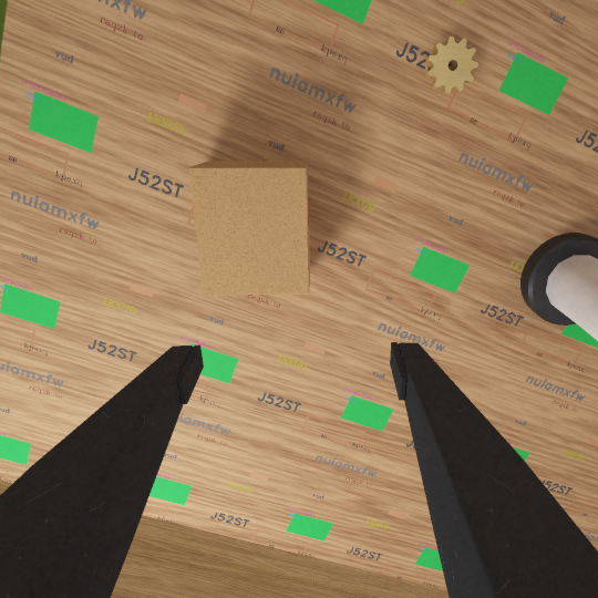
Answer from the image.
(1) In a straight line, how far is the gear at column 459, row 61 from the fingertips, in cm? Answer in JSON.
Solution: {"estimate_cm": 31.2}
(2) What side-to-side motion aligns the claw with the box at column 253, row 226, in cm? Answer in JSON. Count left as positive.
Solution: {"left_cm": 4.5}
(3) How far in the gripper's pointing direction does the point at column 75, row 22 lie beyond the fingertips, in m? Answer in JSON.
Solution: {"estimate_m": 0.273}
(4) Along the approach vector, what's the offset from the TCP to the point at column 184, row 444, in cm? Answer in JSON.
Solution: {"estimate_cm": 24.9}
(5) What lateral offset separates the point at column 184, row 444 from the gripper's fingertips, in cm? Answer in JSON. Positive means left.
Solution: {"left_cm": 14.7}
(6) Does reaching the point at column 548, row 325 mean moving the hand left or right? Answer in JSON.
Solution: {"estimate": "right"}
